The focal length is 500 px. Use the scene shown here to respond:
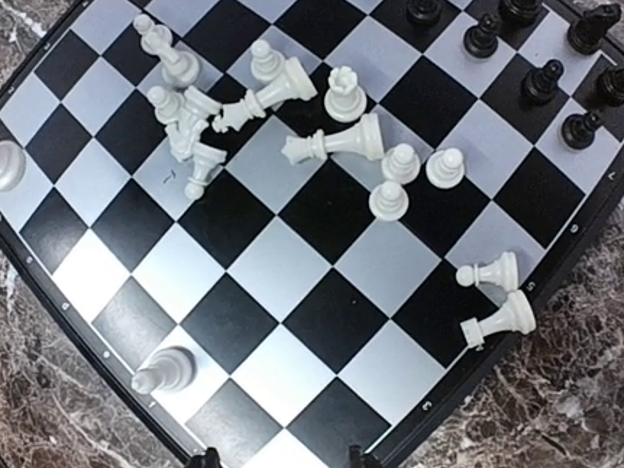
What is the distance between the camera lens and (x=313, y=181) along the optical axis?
206 millimetres

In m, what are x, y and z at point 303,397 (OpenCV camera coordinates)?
(-0.003, 0.067, 0.197)

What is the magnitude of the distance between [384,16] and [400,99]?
4.2cm

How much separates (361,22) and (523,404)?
188mm

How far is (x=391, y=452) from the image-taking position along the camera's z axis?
19.1cm

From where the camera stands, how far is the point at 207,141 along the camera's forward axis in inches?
8.38

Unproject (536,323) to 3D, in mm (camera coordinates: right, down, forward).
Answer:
(101, 40, 205)

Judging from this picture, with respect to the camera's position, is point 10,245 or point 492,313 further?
point 10,245

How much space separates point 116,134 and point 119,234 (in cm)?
4.8

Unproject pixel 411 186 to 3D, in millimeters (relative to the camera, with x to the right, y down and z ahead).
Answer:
(41, -20, 202)

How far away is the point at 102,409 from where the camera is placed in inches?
8.76

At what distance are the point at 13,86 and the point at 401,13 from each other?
0.209 m

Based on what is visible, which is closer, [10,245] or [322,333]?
[322,333]

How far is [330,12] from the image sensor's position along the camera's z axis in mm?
214

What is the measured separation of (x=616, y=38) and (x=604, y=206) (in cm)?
8.6

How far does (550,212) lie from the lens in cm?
19.4

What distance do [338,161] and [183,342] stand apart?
0.332 feet

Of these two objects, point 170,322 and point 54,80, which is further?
point 54,80

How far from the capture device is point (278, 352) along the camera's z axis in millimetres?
200

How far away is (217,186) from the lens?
0.210 m

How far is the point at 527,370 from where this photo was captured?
0.204m
